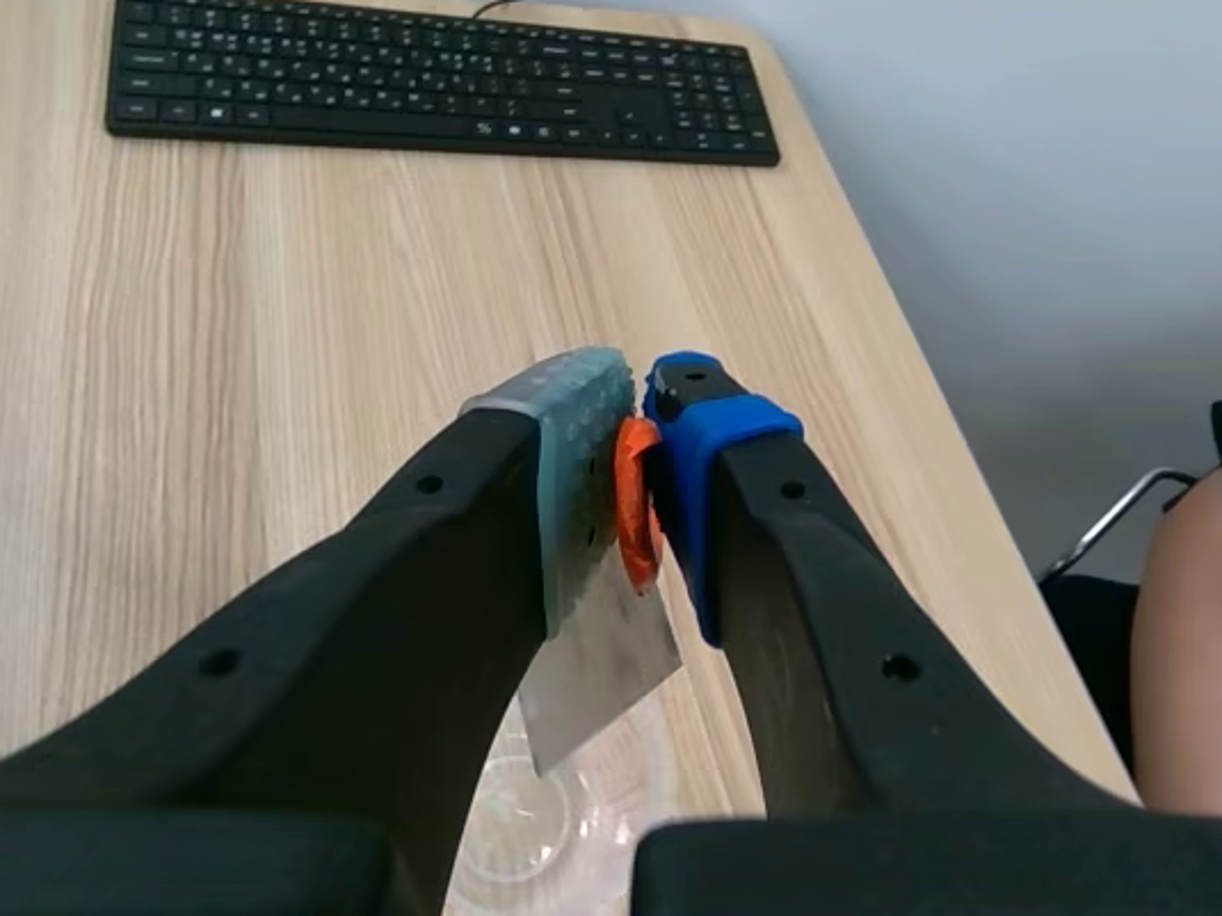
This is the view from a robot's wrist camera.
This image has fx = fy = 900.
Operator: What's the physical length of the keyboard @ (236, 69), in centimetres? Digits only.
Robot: 40.9
